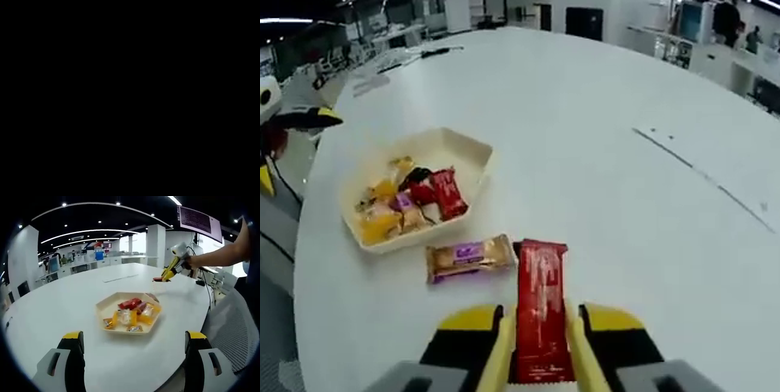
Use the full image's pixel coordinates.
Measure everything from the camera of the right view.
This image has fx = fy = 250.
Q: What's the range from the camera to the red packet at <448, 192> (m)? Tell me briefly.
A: Looking through the camera, the red packet at <448, 192> is about 0.285 metres away.
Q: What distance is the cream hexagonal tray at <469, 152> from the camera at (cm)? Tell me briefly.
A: The cream hexagonal tray at <469, 152> appears at a camera distance of 34.5 centimetres.
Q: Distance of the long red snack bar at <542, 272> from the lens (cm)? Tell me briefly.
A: The long red snack bar at <542, 272> is at a depth of 14.3 centimetres.
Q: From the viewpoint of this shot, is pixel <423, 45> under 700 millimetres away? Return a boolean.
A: false
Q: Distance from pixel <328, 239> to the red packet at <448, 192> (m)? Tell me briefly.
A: The distance separating the red packet at <448, 192> and pixel <328, 239> is roughly 0.193 metres.
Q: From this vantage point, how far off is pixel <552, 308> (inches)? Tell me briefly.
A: In this image, the depth of pixel <552, 308> is roughly 4.9 inches.
